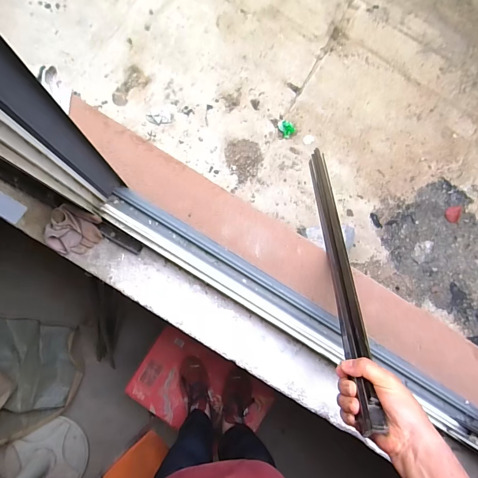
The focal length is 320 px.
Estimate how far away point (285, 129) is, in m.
1.583
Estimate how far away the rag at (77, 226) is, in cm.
58.6
